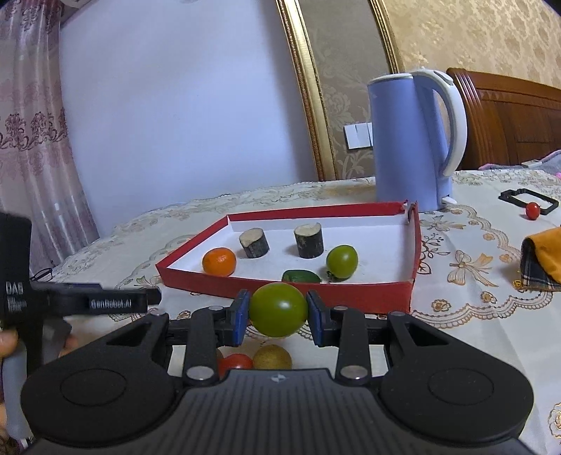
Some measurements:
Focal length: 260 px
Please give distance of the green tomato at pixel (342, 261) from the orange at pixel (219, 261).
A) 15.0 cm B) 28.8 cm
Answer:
A
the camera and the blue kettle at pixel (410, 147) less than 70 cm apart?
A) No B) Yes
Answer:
B
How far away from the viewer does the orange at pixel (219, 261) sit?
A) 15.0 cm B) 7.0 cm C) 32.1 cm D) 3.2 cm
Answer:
C
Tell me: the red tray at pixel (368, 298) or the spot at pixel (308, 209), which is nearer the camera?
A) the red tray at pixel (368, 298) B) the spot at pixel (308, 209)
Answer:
A
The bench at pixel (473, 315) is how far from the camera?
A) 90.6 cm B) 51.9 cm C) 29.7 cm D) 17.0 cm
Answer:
D
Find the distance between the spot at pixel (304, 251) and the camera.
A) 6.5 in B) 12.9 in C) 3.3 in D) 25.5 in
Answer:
B
